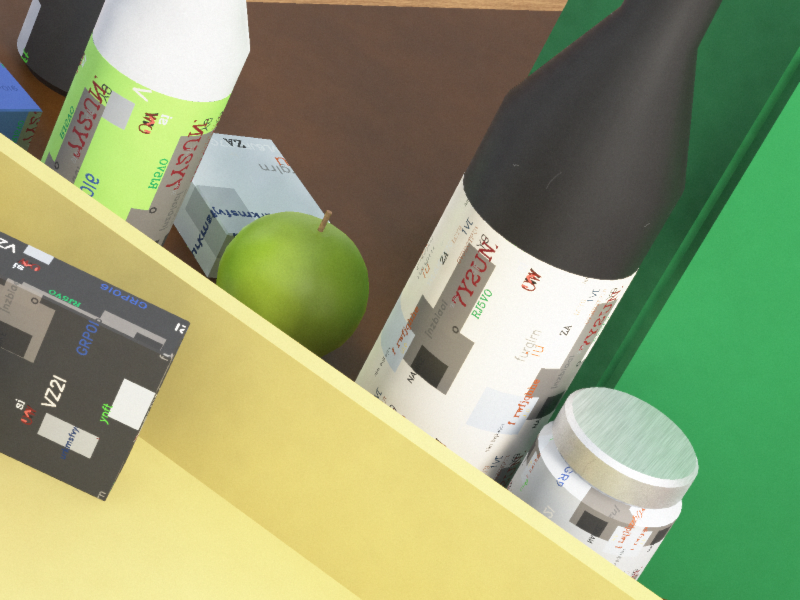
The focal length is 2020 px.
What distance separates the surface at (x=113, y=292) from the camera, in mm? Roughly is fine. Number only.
746
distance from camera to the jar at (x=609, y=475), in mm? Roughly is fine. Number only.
746
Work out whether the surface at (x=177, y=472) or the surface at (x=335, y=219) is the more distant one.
surface at (x=335, y=219)
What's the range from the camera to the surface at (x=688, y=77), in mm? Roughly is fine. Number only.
730
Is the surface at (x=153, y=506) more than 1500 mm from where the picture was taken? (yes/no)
No
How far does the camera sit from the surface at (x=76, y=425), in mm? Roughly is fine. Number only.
747
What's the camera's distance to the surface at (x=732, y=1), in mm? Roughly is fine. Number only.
820
